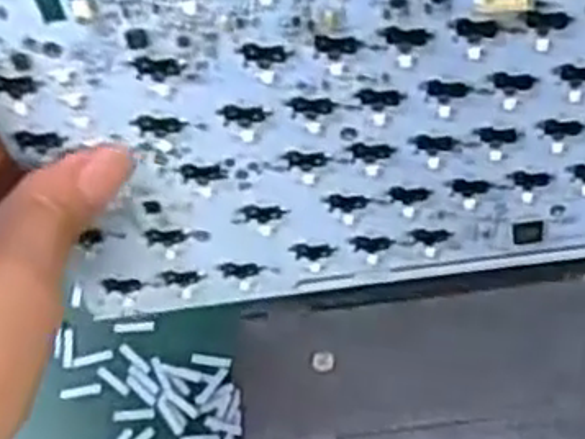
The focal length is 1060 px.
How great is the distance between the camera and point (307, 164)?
32.4 cm

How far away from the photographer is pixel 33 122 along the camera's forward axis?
12.32 inches

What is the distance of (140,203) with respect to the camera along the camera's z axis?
1.098 feet

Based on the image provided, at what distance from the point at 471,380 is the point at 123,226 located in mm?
125

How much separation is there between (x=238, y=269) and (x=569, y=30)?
13.2cm

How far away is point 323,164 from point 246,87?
3.5cm

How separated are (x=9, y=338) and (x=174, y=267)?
0.090 metres

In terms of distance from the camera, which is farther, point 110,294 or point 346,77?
point 110,294

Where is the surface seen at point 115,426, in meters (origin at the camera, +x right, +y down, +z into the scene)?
(-0.062, 0.074, 0.389)

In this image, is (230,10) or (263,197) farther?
(263,197)

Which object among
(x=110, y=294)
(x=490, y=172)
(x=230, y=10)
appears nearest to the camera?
(x=230, y=10)

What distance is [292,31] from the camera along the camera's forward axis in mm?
293

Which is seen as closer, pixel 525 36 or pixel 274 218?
pixel 525 36

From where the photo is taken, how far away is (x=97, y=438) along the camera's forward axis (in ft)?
1.278

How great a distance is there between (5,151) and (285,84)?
82 millimetres

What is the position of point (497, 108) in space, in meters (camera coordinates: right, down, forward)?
(0.060, -0.032, 0.309)

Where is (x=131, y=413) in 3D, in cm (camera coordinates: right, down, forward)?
(-5.6, 7.0, 39.0)

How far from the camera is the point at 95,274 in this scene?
0.353 metres

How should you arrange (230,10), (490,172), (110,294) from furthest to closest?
(110,294), (490,172), (230,10)

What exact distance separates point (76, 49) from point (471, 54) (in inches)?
4.11

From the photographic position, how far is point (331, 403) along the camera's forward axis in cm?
36.5

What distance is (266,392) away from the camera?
37.0 centimetres

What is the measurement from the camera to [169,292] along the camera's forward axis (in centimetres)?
36.1
